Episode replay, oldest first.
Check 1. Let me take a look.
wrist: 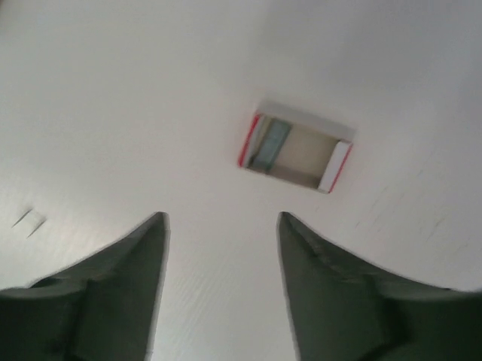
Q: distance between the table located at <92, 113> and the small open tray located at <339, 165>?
16.8 centimetres
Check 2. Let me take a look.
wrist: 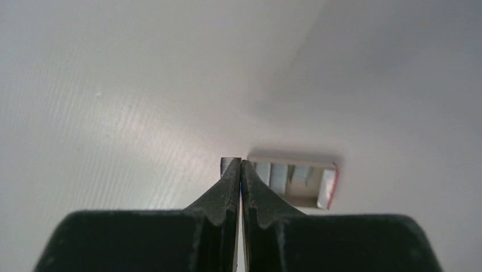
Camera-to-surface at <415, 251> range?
3.1 centimetres
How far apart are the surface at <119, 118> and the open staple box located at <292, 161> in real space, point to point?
13.9 centimetres
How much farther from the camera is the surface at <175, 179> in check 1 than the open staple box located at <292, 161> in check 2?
3.5 centimetres
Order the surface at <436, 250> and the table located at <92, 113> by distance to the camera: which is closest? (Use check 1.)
The table located at <92, 113>
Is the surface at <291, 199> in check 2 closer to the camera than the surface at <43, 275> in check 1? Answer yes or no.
Yes
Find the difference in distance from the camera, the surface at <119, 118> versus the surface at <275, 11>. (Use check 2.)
4.2 centimetres
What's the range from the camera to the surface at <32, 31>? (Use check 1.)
18.3 centimetres
